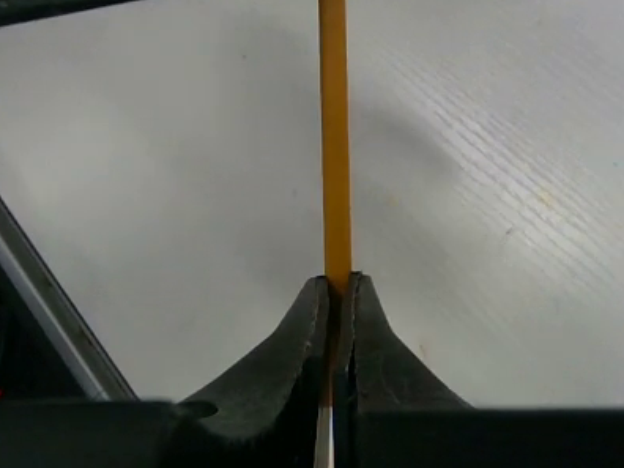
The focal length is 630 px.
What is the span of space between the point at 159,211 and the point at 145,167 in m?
0.027

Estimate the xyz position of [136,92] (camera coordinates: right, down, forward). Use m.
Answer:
(-0.098, -0.080, 0.355)

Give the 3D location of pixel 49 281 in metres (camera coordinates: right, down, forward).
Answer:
(-0.146, 0.026, 0.361)

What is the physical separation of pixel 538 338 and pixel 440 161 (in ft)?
0.293

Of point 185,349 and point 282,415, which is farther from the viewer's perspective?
point 185,349

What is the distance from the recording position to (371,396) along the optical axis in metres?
0.079

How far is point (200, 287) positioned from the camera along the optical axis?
321 mm

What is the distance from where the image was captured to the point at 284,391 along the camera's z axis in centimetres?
8.2

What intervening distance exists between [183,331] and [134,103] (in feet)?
0.430

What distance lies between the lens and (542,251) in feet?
0.858

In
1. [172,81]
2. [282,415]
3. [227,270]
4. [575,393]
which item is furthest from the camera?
[172,81]

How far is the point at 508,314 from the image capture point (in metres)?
0.263

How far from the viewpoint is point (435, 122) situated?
0.287m

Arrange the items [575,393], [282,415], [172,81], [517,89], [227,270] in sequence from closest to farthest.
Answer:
[282,415] < [575,393] < [517,89] < [227,270] < [172,81]

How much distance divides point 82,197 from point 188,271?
0.082 meters

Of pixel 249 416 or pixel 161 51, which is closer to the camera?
pixel 249 416

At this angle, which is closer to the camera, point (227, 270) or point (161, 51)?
point (227, 270)

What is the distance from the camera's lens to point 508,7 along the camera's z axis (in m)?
0.282

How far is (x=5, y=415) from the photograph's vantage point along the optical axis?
0.118 ft

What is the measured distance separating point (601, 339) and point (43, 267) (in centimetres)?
29.5

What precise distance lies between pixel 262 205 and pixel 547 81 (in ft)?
0.486

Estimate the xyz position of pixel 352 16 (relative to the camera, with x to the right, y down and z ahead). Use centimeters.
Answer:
(2.0, -11.0, 31.1)

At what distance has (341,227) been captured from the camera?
5.52 inches
